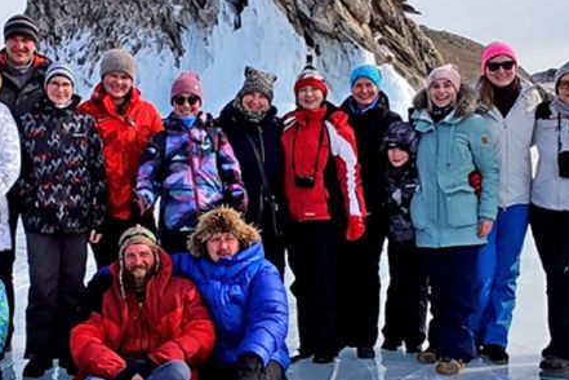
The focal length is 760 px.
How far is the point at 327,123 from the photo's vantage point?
4623 mm

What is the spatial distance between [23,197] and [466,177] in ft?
8.45

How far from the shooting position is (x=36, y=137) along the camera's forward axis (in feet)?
14.1

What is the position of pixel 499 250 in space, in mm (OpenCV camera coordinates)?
(1308, 371, 4762)

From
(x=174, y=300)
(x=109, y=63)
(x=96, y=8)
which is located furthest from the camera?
(x=96, y=8)

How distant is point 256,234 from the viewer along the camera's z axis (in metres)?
3.96

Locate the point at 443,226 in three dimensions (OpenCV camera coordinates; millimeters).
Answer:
(923, 219, 4549)

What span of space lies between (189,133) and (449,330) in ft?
6.38

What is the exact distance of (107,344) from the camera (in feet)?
12.2

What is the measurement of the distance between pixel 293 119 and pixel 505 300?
1.71 meters

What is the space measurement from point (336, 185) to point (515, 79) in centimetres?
128

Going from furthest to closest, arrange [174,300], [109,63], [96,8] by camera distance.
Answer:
[96,8] > [109,63] > [174,300]

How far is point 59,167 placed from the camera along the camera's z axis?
4283 millimetres

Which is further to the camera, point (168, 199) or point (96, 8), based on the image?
point (96, 8)

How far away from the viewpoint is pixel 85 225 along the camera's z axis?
437cm

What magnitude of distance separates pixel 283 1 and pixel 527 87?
19140mm

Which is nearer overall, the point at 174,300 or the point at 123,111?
the point at 174,300

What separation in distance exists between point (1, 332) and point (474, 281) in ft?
8.84

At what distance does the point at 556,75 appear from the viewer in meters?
4.55

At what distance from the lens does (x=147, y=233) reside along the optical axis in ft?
12.2

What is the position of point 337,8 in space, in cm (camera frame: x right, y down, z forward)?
(149, -520, 2256)

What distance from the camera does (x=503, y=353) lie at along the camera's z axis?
4.79 meters
